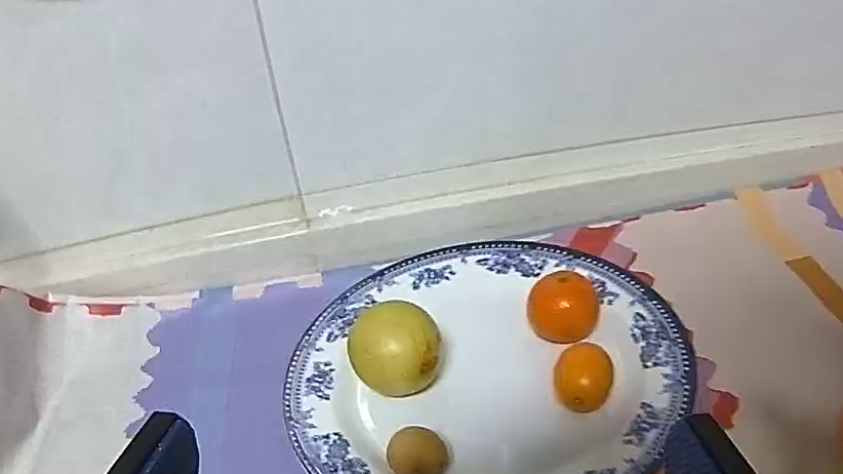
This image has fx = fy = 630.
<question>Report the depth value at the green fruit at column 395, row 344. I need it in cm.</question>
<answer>~30.8 cm</answer>
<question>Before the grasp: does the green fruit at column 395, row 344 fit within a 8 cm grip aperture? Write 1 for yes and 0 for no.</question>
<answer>1</answer>
